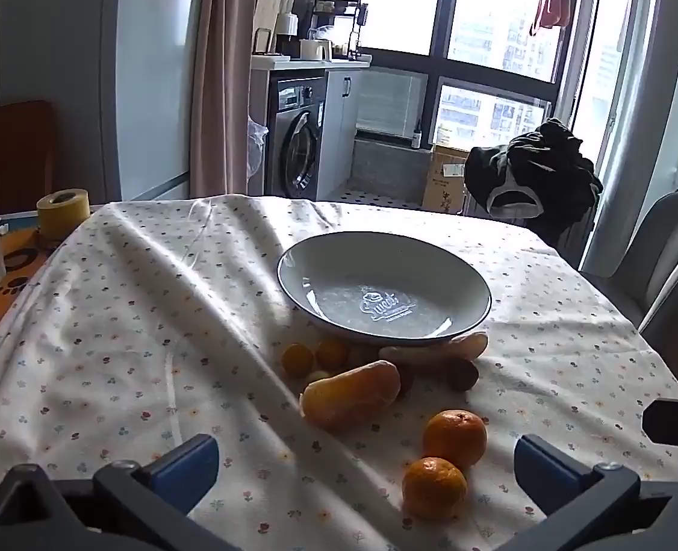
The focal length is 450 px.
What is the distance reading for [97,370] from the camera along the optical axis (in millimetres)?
324

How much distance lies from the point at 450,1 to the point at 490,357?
2.795 meters

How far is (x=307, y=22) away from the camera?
2621mm

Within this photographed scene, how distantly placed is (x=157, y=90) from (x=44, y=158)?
0.346 metres

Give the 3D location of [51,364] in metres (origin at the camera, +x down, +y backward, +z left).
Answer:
(0.067, -0.318, 0.246)

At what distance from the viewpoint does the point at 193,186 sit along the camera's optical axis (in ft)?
4.403

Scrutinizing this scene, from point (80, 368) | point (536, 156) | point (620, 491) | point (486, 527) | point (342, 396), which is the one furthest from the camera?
point (536, 156)

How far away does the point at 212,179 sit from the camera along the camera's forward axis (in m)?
1.371

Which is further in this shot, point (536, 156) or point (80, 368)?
point (536, 156)

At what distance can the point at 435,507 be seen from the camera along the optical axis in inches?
8.89

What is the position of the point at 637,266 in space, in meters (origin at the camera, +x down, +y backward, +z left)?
(-0.055, -1.174, -0.924)

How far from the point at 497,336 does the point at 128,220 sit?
0.509 meters

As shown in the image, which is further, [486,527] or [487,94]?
[487,94]

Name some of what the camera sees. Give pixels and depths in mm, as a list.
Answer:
- oblong orange fruit (353,394): 292 mm
- flowered tablecloth (145,303): 410 mm

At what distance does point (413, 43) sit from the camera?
265.6 cm

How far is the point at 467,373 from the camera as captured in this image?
1.114 feet

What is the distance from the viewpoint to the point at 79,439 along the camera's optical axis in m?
0.258

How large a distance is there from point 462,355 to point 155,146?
1077 millimetres
